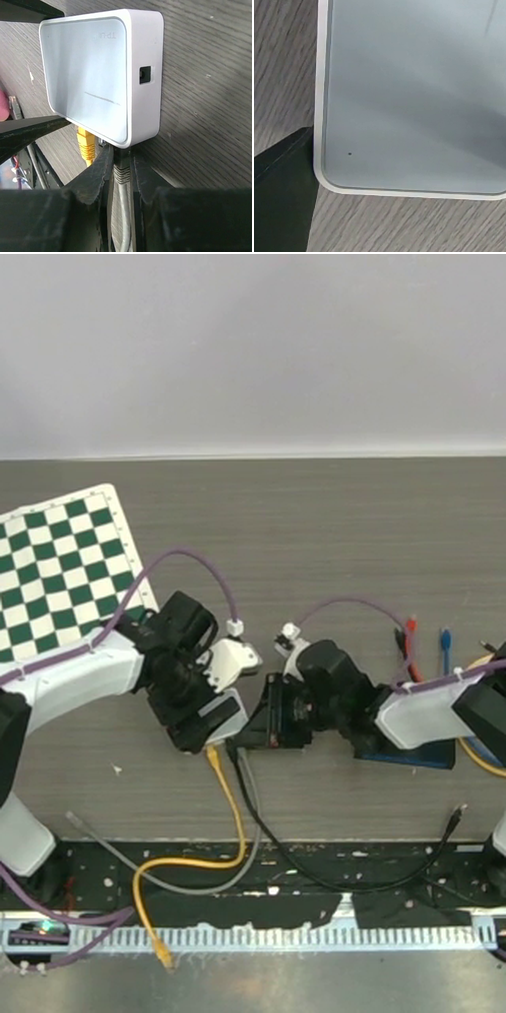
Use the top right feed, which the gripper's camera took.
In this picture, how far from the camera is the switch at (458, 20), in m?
around 0.110 m
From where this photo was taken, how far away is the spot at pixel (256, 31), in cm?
around 13.5 cm
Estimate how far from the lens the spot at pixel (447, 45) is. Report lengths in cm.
around 11.4 cm
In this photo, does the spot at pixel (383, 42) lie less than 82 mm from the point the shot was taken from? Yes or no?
no
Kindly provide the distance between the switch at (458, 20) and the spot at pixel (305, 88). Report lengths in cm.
around 6.0 cm
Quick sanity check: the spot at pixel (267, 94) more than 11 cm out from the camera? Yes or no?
yes
